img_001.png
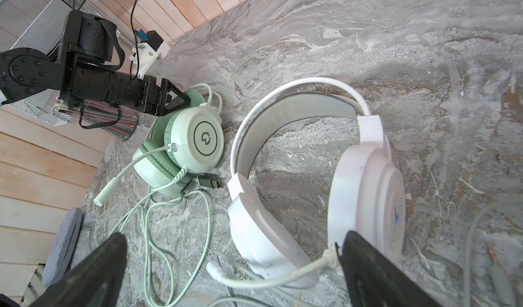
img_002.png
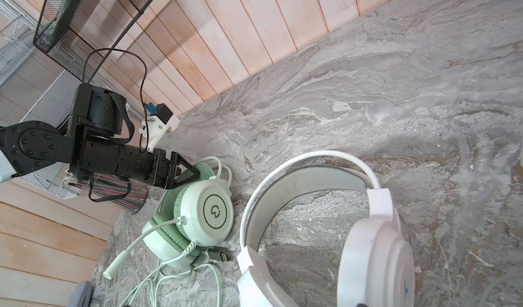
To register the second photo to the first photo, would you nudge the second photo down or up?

Up.

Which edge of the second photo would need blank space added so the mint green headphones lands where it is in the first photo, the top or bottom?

Bottom.

